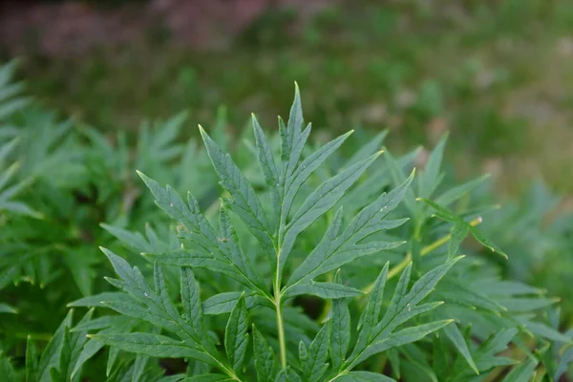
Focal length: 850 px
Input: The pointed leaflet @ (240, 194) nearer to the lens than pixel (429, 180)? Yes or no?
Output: Yes.
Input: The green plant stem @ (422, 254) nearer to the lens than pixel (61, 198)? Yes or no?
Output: Yes.
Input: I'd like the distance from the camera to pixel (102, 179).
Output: Depth: 0.650 m.
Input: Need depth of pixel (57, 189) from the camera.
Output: Approximately 0.624 m.
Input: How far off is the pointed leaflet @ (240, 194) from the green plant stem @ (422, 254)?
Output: roughly 0.133 m
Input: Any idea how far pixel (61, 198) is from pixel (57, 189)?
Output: Approximately 0.007 m.
